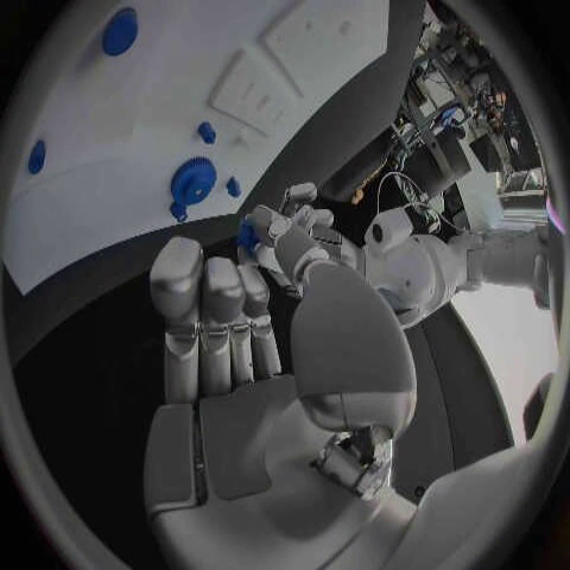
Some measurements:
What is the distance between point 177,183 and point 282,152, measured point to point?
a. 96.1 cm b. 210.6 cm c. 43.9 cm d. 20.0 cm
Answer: d.
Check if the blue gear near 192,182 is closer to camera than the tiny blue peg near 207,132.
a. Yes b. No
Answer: b.
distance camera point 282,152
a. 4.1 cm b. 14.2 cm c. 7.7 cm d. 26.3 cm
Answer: d.
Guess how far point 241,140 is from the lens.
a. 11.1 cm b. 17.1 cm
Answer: b.
